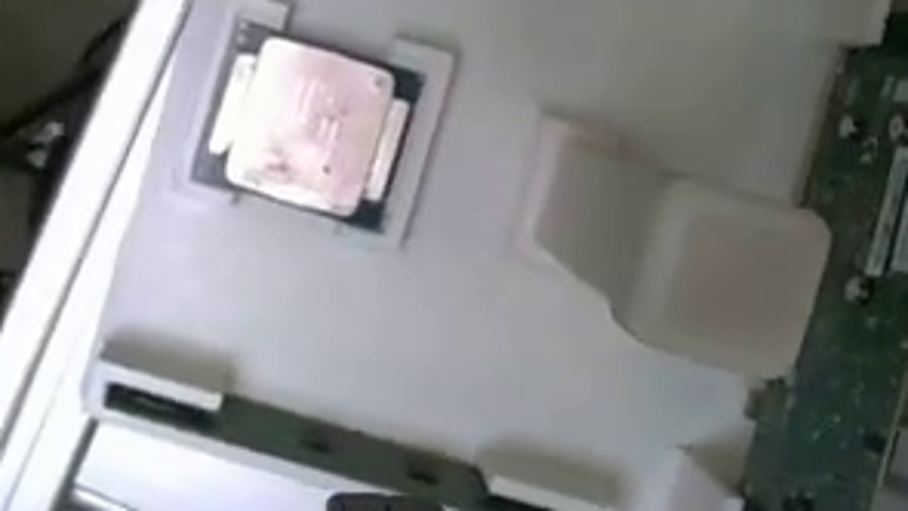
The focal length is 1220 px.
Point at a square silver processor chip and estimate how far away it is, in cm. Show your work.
Location: (309, 124)
Edges: (221, 101), (399, 153)
Size in the image = sqrt((399 - 221)^2 + (153 - 101)^2) = 185 px
Actual size: about 5.0 cm
Distance = focal length * actual size / size in the image = 1220 * 5.0 / 185 = 33.0 cm
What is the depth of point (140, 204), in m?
0.34
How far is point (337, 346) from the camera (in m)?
0.34
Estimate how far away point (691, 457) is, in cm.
33.4
